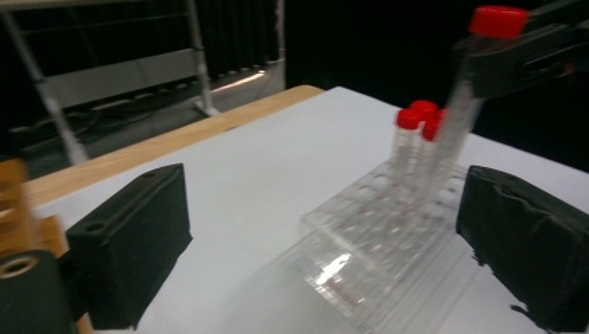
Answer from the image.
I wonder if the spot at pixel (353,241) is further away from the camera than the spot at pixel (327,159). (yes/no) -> no
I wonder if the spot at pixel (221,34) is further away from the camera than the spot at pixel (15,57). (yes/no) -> yes
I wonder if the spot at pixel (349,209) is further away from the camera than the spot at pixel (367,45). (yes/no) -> no
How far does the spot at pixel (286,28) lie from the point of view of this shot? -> roughly 1434 mm
